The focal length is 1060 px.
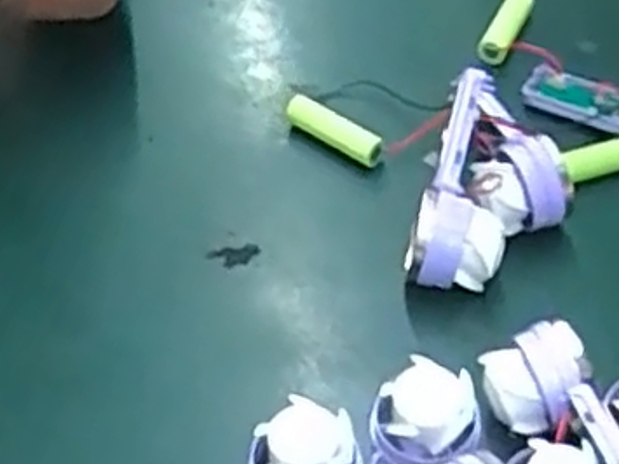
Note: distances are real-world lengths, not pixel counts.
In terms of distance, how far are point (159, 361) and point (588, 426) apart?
0.584 feet

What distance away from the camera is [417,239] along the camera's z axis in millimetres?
437

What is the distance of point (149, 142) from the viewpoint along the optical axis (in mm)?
531

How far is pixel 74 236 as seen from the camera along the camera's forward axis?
1.582 feet

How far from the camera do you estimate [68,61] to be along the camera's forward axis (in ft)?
2.005

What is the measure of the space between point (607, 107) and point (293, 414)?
0.770ft

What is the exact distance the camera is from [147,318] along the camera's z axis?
0.455 m

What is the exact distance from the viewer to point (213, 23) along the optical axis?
1.975ft

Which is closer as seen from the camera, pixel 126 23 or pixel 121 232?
pixel 121 232

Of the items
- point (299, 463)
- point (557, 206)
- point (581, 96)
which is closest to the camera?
point (299, 463)

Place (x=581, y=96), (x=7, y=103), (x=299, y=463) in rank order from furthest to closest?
(x=7, y=103) → (x=581, y=96) → (x=299, y=463)

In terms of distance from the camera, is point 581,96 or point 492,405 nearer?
point 492,405

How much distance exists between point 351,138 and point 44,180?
0.149 meters

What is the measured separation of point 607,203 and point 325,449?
20.5cm

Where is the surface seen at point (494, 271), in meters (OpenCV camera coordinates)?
(0.079, 0.017, 0.448)

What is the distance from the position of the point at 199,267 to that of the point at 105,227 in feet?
0.162

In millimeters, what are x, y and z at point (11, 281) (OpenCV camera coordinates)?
(-126, 22, 466)

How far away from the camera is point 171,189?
0.504 meters

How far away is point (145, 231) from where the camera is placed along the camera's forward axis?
485mm

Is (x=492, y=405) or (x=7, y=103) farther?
(x=7, y=103)

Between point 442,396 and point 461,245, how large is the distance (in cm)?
7.7

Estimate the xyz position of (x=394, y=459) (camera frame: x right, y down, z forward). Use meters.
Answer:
(0.031, 0.082, 0.378)

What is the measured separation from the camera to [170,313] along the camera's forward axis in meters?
0.456
